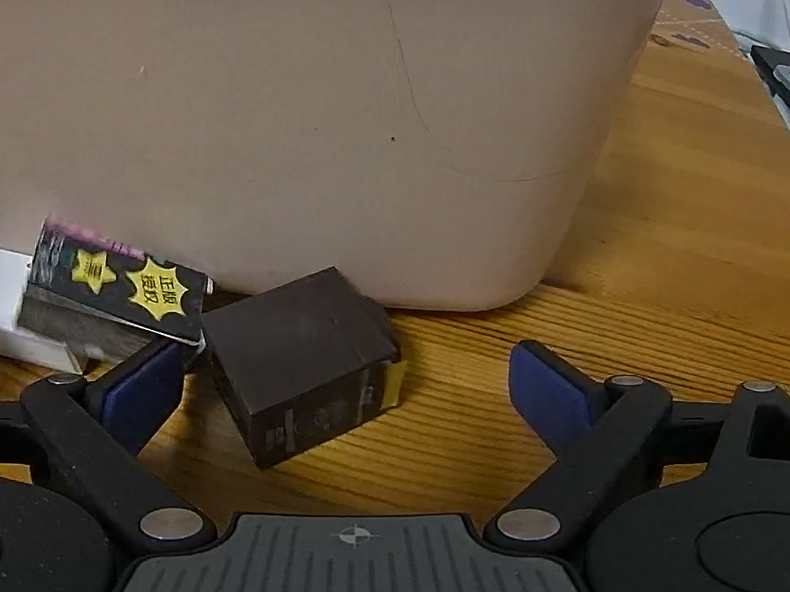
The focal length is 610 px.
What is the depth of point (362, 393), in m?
0.145
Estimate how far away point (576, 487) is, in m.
0.064
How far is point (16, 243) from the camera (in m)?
0.175
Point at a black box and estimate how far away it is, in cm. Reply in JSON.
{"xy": [306, 357], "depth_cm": 13.9}
